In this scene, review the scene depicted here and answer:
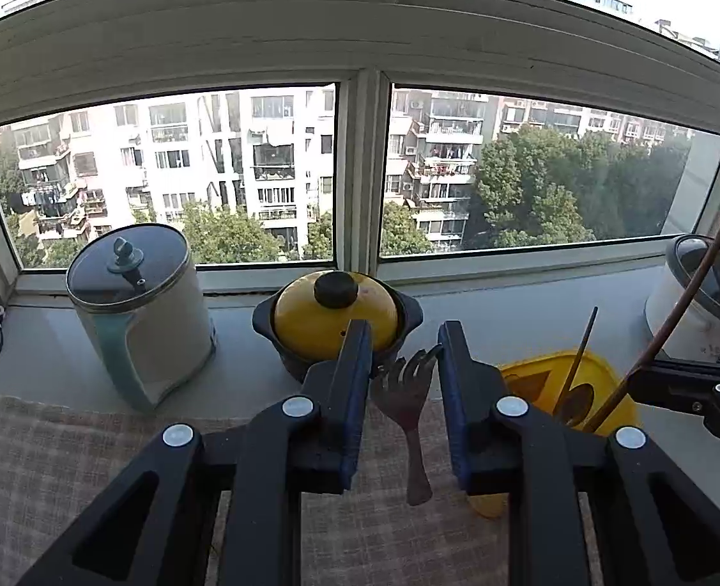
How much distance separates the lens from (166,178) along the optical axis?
50.3 cm

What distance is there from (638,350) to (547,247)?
0.889 ft

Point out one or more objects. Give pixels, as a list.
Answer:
- metal fork (413, 407)

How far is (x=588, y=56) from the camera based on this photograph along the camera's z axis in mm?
388

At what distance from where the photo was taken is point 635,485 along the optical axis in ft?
0.170

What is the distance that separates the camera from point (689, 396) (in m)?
0.119

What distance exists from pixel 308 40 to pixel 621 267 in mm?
714

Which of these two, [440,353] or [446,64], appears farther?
[446,64]

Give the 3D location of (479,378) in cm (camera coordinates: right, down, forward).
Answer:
(2.8, 2.1, 9.1)

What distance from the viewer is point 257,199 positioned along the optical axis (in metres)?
0.547

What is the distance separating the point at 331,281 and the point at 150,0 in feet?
1.282

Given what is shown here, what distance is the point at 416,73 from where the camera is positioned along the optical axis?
1.363 feet

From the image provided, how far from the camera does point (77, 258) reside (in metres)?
0.404

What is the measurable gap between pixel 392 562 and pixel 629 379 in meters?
0.283

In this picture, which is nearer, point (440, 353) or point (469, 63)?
point (440, 353)

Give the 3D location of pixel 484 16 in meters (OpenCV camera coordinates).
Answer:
(0.138, -0.312, 0.352)

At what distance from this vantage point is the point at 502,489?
0.070m

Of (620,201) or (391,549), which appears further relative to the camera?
(620,201)
